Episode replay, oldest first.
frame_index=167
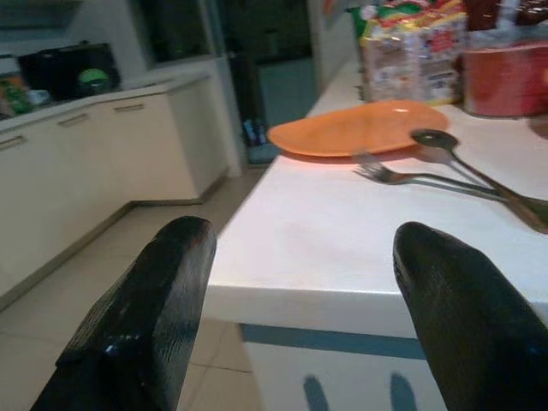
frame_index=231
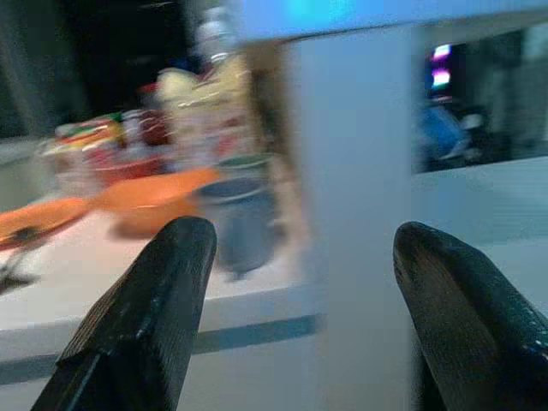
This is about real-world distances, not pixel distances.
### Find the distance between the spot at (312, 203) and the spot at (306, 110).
approx. 7.3 centimeters

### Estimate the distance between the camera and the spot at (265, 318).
approx. 31.6 centimeters

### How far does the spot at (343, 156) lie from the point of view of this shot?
approx. 26.8 centimeters

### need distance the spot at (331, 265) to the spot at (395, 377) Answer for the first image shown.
approx. 9.9 centimeters

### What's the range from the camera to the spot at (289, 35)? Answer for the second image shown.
approx. 24.4 centimeters

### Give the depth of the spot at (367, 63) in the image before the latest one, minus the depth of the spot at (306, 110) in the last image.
27.6 centimeters

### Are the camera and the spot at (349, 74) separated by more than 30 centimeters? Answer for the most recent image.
no

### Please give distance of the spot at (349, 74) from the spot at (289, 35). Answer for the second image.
approx. 5.0 centimeters

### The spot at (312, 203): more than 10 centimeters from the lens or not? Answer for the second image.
yes

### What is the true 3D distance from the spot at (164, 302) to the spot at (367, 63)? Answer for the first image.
approx. 55.3 centimeters

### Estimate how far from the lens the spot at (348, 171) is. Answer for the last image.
approx. 27.2 centimeters

